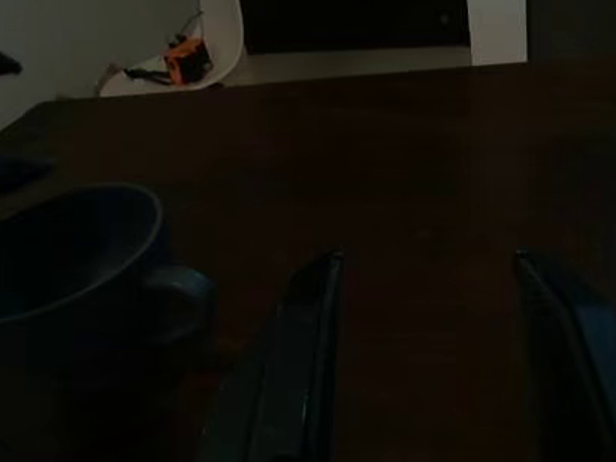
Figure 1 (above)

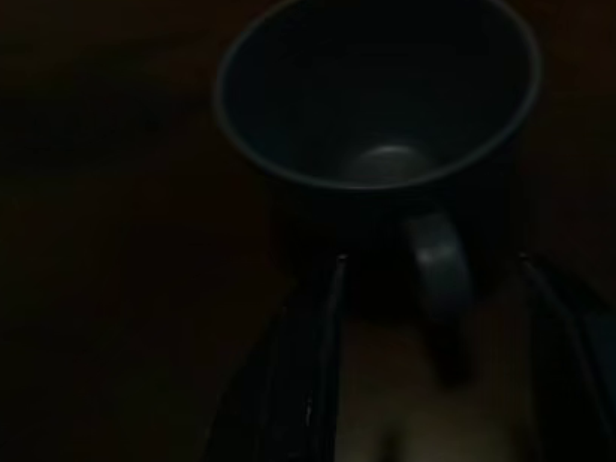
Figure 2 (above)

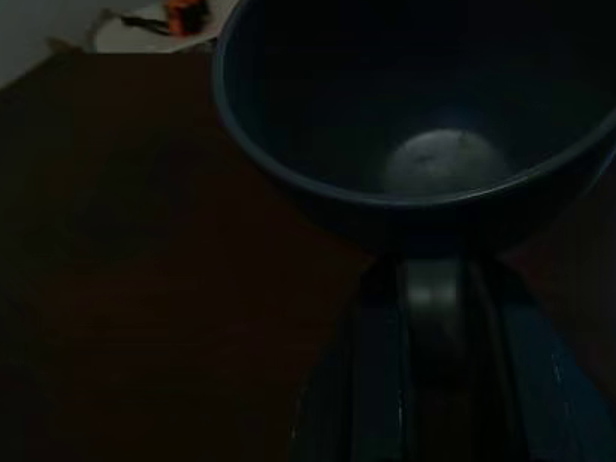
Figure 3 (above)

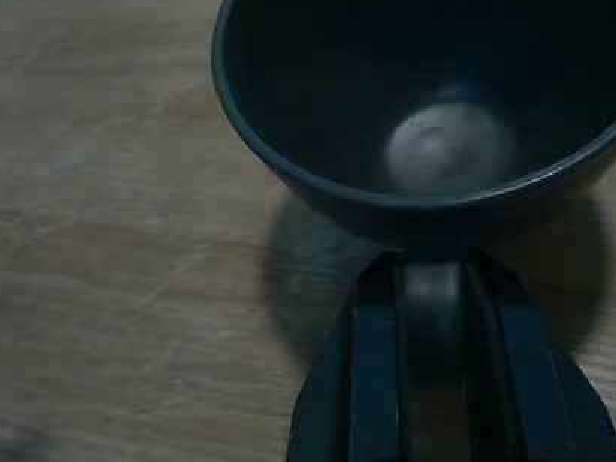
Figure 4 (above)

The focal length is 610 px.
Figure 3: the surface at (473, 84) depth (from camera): 15.7 centimetres
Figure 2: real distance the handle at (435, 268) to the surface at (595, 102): 13.9 centimetres
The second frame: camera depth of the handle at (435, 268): 15.4 centimetres
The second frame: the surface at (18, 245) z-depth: 25.6 centimetres
